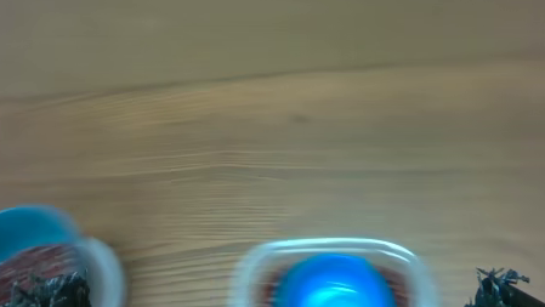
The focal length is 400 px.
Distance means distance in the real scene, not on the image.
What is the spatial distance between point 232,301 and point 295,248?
10.8 centimetres

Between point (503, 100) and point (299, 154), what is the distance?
0.858 ft

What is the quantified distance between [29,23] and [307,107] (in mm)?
396

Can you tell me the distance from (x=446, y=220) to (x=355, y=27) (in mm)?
259

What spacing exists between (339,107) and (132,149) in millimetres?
290

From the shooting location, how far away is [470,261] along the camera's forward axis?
37.9 centimetres

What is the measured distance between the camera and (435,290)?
37.1 centimetres

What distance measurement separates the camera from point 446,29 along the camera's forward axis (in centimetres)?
48.4

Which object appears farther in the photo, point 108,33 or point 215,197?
point 108,33

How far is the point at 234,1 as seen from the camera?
484 millimetres

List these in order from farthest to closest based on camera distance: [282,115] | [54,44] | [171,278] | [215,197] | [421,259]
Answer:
1. [54,44]
2. [282,115]
3. [215,197]
4. [171,278]
5. [421,259]

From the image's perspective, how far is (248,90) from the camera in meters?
0.574

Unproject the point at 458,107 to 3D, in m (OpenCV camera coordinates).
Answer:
(0.233, -0.058, 0.484)

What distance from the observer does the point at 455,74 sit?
51.3cm

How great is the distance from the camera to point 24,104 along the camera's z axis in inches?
26.09

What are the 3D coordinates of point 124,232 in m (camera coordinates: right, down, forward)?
(-0.178, 0.095, 0.479)

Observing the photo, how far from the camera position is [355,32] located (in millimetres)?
501

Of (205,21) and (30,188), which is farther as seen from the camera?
(30,188)

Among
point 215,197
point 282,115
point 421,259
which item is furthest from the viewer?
point 282,115

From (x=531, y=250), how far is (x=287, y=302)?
0.243 m

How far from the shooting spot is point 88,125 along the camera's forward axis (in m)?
0.603

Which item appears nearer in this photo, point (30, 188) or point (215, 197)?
point (215, 197)

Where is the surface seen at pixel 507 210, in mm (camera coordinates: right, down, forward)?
(244, 59, 399)
